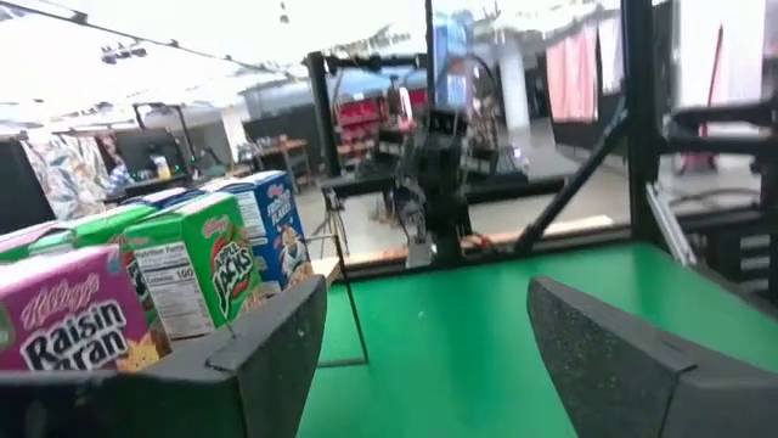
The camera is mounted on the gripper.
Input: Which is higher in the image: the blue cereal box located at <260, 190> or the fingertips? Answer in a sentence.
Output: In the image, the blue cereal box located at <260, 190> appears higher than the fingertips.
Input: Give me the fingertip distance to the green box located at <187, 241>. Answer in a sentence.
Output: From the end effector fingertips to the green box located at <187, 241> it is 19 cm.
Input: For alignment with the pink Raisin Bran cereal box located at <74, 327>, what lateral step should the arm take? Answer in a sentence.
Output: The off-center distance of the pink Raisin Bran cereal box located at <74, 327> from the gripper centerline is 15 cm left.
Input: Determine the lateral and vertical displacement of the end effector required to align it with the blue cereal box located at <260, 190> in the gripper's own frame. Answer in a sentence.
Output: To center the blue cereal box located at <260, 190> on the tool axis, the gripper moves 13 cm left and 4 cm down.
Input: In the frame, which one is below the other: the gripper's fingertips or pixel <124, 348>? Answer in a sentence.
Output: In the frame, pixel <124, 348> is below the gripper's fingertips.
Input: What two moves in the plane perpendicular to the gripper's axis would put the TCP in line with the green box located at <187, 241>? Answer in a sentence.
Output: To line the gripper up with the green box located at <187, 241> in its own frame, it should move 14 cm left and 4 cm down.
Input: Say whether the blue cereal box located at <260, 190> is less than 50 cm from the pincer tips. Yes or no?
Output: Yes.
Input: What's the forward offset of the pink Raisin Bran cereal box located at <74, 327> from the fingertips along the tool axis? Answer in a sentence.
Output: Along the gripper's pointing direction, the pink Raisin Bran cereal box located at <74, 327> lies ahead of the fingertips by 4 cm.
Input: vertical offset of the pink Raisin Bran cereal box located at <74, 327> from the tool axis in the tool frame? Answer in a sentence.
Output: The up/down offset of the pink Raisin Bran cereal box located at <74, 327> from the tool axis, in the tool frame, is 4 cm down.
